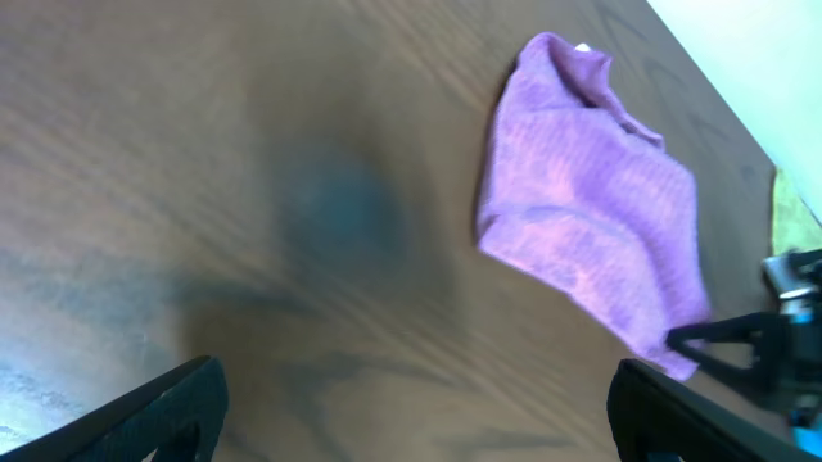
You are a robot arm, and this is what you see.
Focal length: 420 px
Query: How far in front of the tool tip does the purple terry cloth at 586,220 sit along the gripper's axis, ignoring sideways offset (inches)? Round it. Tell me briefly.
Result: Roughly 9 inches.
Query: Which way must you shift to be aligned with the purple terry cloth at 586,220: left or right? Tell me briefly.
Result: Pretty sure it's right.
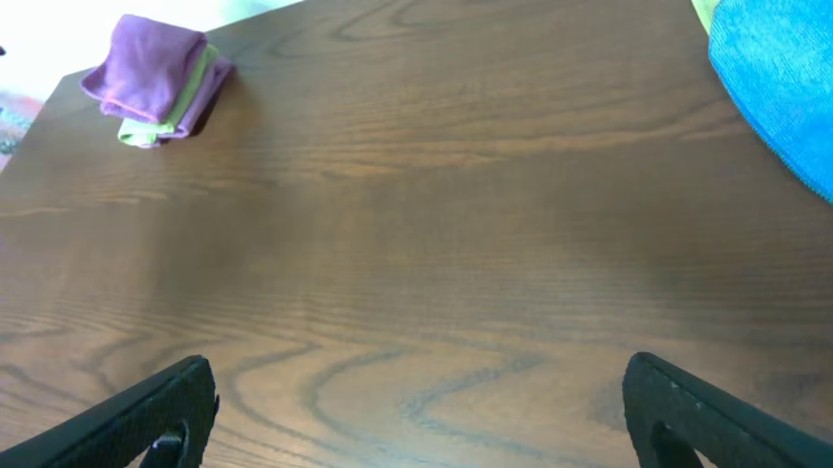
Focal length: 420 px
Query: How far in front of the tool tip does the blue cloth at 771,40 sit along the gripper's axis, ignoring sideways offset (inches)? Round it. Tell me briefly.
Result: Roughly 12 inches.
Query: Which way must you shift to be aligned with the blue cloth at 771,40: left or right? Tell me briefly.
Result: Pretty sure it's right.
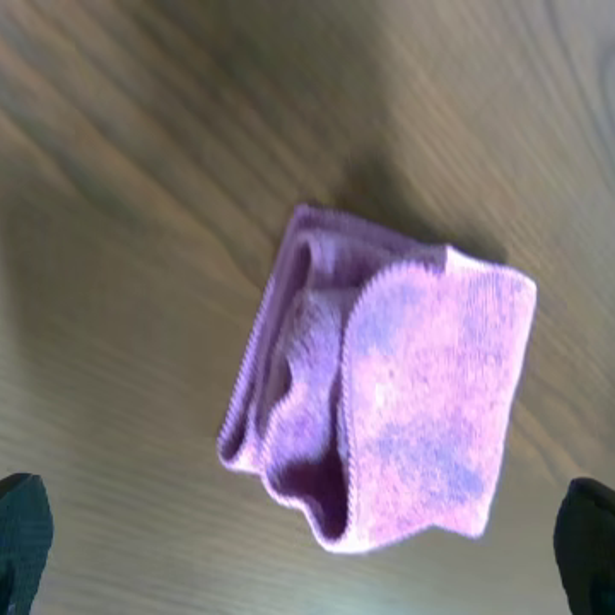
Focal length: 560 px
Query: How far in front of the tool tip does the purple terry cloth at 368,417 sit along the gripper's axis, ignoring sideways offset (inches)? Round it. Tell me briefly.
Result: Roughly 4 inches.
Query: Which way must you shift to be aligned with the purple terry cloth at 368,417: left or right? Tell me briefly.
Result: Pretty sure it's right.
